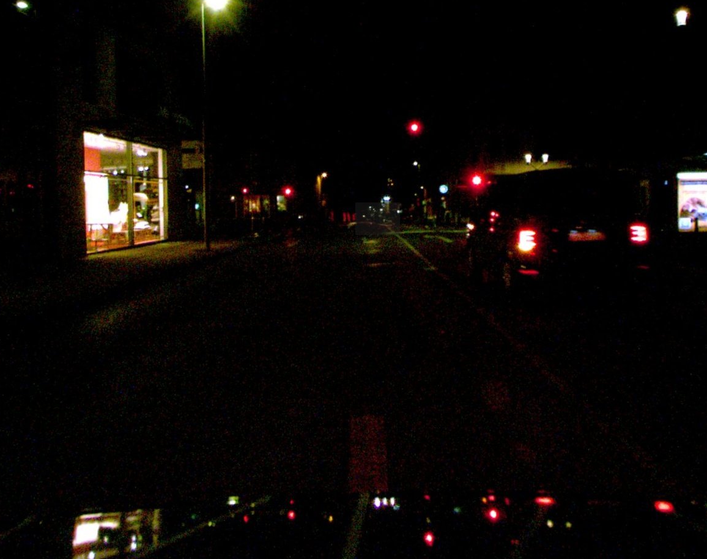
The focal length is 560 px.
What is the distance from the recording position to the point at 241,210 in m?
53.1

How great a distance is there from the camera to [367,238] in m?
25.5

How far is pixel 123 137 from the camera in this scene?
17641mm

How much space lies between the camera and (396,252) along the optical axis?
1818 centimetres

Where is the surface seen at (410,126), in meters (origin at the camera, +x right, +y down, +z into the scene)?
(3.58, -9.35, 32.84)

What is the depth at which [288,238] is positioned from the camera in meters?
27.7

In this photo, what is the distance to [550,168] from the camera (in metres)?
36.9

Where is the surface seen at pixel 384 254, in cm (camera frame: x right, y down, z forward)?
(107, -87, 1778)

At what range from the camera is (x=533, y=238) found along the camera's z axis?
7.28 m

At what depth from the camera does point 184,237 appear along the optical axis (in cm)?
2313

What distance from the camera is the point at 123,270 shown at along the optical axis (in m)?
13.6

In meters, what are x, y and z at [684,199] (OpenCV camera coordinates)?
(10.59, -2.57, 17.24)
